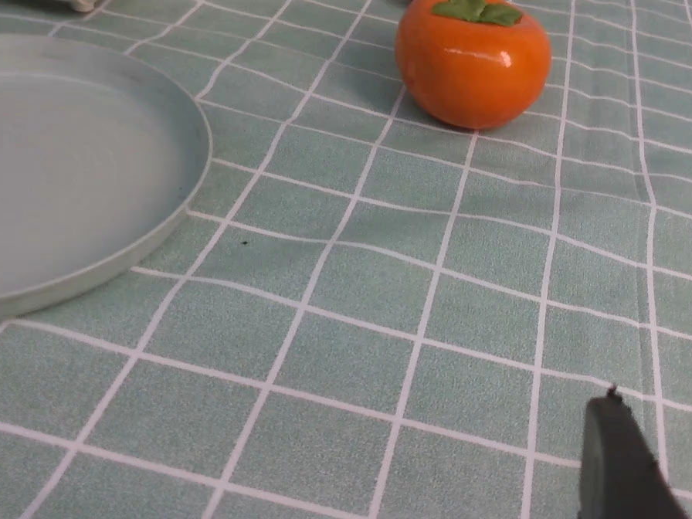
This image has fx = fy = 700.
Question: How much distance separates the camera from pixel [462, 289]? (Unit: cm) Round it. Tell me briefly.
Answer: Pixel [462, 289] sits 30cm from the camera.

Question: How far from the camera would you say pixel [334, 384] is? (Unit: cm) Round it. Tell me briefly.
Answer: The camera is separated from pixel [334, 384] by 26cm.

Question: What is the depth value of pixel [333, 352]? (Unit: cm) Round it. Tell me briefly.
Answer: Measured from the camera, pixel [333, 352] is 27cm away.

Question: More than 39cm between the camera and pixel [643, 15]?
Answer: yes

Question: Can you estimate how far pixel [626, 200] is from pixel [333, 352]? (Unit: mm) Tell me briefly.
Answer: Measured point to point, pixel [333, 352] and pixel [626, 200] are 190mm apart.

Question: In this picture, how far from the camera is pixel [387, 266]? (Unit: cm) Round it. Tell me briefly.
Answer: Pixel [387, 266] lies at roughly 31cm from the camera.

